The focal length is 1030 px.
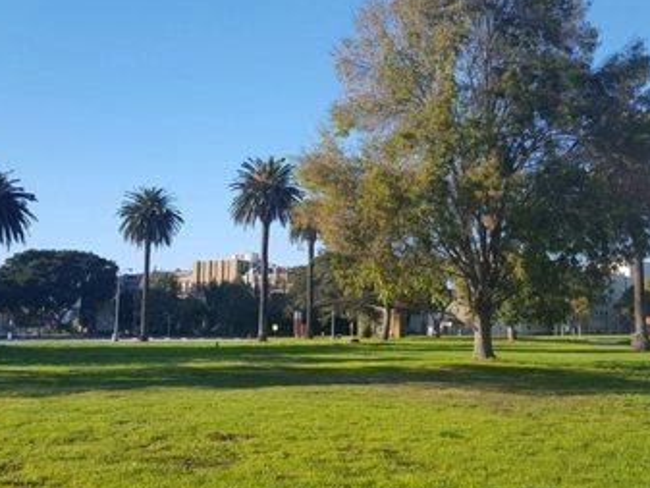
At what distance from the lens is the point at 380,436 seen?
48.0ft

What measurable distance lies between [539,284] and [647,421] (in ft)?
54.8

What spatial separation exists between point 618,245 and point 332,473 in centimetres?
2667

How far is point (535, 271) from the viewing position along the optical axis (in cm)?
3358

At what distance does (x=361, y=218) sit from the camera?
34264mm

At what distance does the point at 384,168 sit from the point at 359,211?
67.2 inches

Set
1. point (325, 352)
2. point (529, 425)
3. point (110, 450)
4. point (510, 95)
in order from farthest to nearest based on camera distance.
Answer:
point (325, 352) > point (510, 95) > point (529, 425) > point (110, 450)

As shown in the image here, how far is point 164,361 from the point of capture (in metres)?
43.4

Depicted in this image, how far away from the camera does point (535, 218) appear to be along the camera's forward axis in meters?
32.4

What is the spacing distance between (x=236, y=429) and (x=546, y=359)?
29.1 metres

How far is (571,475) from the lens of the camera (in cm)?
1111

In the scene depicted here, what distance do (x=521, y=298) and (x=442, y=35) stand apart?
376 inches

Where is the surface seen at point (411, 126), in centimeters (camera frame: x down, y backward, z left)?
(-381, -3335, -281)

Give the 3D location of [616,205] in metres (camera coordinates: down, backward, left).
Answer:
(-1.24, -33.17, -9.32)

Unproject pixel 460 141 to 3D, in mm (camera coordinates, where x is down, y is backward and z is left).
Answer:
(-3206, -32356, -4232)

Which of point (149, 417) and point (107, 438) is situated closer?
point (107, 438)

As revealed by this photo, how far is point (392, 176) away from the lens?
109 feet

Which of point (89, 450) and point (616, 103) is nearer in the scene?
point (89, 450)

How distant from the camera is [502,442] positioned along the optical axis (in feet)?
45.8

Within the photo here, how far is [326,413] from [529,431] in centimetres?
406

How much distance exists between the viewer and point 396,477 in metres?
10.8

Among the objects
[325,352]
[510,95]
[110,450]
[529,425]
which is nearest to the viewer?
[110,450]

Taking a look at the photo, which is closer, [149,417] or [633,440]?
[633,440]
